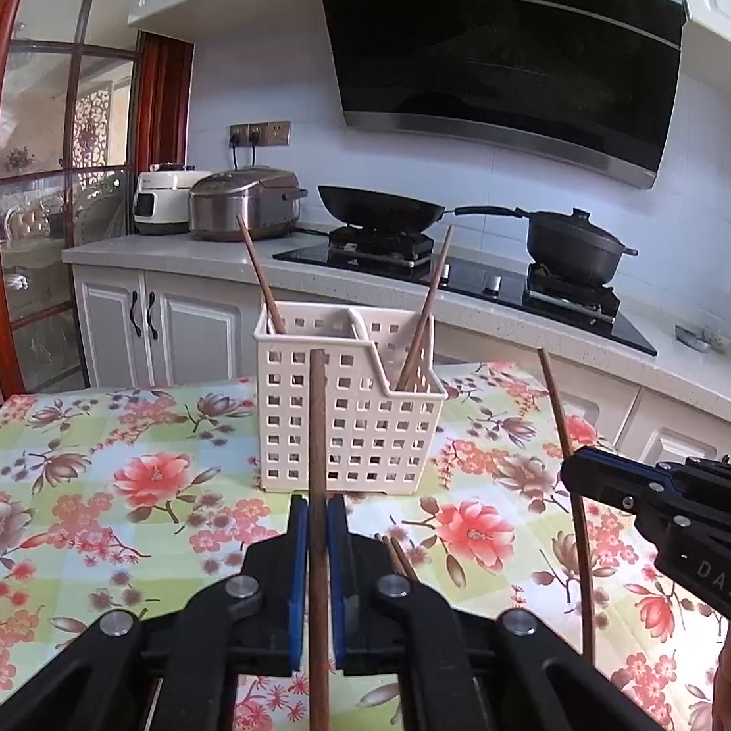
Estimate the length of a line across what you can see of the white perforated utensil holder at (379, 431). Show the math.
Actual span ≈ 15.9 cm
Edges: (346, 491), (352, 306)
Span in pixels = √((352 - 346)² + (491 - 306)²) = 185 px
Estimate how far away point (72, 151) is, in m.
1.033
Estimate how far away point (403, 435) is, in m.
0.322
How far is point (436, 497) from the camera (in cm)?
36.2
